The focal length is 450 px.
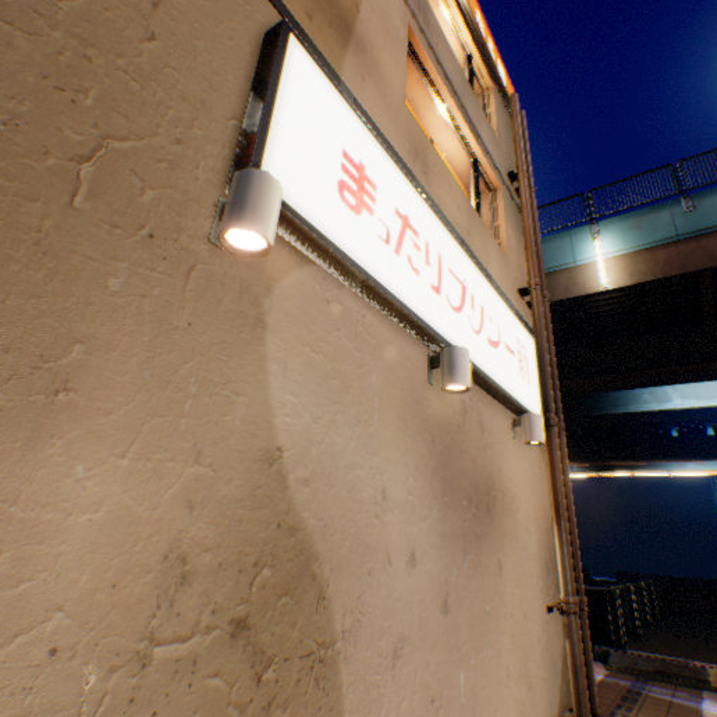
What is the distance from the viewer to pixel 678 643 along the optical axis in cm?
1110

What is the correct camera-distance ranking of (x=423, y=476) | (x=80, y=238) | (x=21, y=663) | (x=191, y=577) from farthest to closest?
(x=423, y=476) → (x=191, y=577) → (x=80, y=238) → (x=21, y=663)

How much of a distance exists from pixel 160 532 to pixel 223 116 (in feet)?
7.94

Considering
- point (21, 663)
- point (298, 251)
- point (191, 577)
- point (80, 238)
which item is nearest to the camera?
point (21, 663)

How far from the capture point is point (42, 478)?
1.71 meters

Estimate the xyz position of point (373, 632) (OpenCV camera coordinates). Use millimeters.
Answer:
(107, 1876, 3215)

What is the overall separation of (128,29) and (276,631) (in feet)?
10.9

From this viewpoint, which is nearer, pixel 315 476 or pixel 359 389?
pixel 315 476

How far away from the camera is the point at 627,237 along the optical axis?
44.7ft

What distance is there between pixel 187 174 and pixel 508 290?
6447 mm

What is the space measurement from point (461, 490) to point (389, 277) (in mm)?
2458

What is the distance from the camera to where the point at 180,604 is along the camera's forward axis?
210 centimetres

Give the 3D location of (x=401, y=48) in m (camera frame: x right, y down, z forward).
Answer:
(0.56, -4.03, 5.49)

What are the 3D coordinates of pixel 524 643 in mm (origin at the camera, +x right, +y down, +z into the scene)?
(1963, 3349, 5521)

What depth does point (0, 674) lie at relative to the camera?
1556mm

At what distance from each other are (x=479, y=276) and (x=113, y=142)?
15.1 ft

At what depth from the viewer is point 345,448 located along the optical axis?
3267 mm

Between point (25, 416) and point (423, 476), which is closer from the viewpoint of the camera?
point (25, 416)

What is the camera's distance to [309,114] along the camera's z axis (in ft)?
10.2

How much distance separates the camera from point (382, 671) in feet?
10.6

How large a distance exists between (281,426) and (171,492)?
0.79 meters

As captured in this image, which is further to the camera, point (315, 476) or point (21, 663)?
point (315, 476)

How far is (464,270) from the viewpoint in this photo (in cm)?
531
